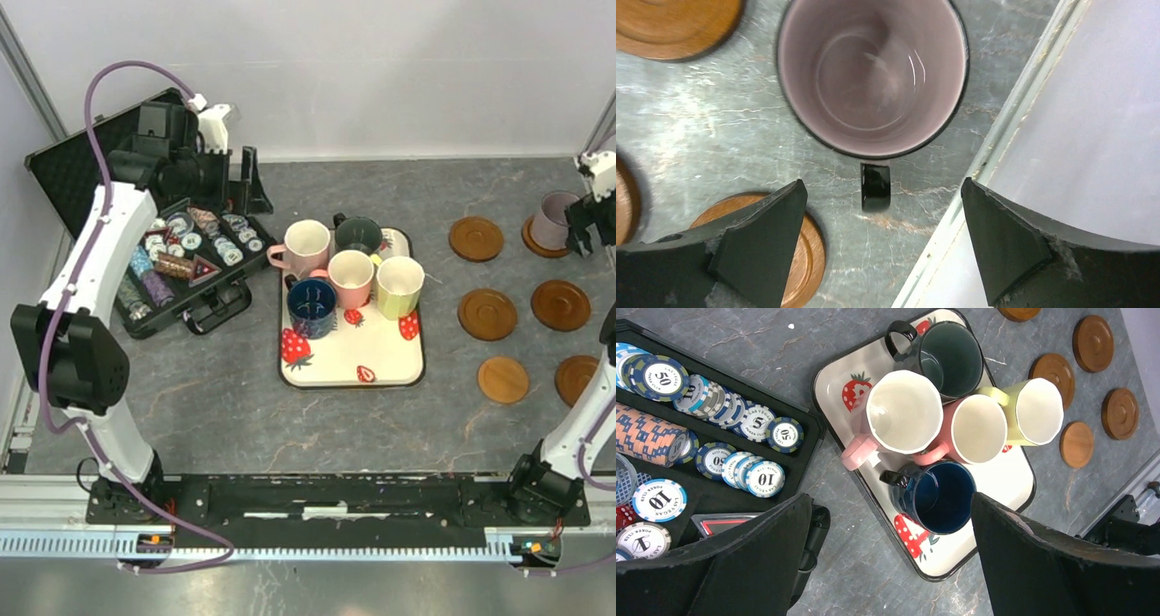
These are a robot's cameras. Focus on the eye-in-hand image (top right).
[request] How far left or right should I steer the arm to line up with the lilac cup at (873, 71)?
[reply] That's 0.3 in left.
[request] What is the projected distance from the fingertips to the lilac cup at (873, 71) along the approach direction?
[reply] 3.9 in.
